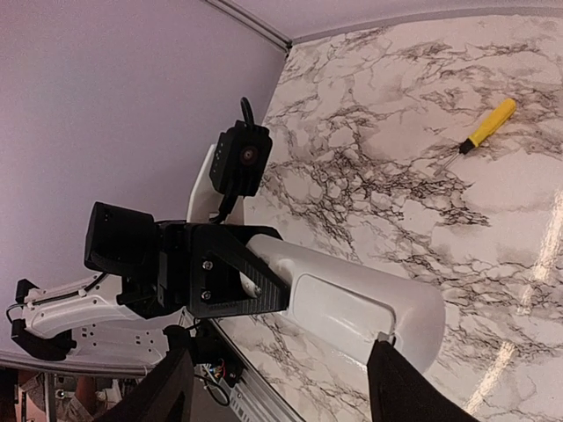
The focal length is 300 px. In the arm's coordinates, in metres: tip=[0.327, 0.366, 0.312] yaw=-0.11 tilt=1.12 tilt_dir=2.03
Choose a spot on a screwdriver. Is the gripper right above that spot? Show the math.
Screwdriver: pixel (505, 110)
Going straight down, the gripper lands at: (356, 349)
Error right in the image ≈ 0.106 m
Error up in the image ≈ 0.230 m
Image right, in the arm's axes = (cos(yaw), sin(yaw)) = (cos(-0.11), sin(-0.11)) = (0.994, -0.110)
Image up, in the arm's axes = (-sin(yaw), cos(yaw)) = (0.110, 0.994)
Move = error right × image right + error up × image up = 0.106 × (0.994, -0.110) + 0.230 × (0.110, 0.994) = (0.131, 0.217) m
New position = tip + move = (0.327, 0.366) + (0.131, 0.217) = (0.458, 0.583) m
Length of the move = √(0.131² + 0.217²) = 0.253 m
Lined up (within 0.02 m)? 0.253 ≥ 0.02, so no
